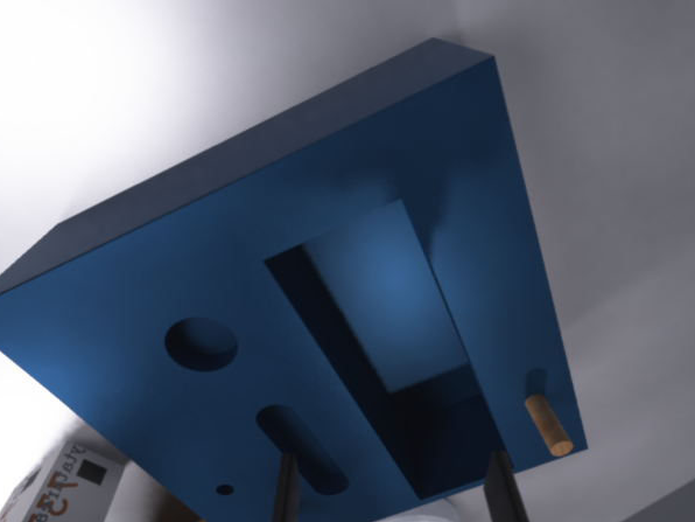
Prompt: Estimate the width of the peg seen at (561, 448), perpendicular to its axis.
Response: 9 millimeters

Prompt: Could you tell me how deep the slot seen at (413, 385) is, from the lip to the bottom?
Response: 49 millimeters

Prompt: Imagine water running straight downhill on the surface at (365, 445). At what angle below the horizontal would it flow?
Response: 0°

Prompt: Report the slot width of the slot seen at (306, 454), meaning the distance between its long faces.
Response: 17 millimeters

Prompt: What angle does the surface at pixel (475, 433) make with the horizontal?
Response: 90°

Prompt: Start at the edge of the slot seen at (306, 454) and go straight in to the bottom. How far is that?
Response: 11 millimeters

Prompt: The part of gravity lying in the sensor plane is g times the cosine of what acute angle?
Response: 60°

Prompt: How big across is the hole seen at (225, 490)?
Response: 8 millimeters

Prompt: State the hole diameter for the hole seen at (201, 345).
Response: 25 millimeters

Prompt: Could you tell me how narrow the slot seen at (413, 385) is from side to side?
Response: 49 millimeters

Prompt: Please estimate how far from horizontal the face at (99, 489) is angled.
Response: 90°

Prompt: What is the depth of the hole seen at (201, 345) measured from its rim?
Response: 10 millimeters

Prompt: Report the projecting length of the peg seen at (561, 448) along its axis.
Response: 24 millimeters

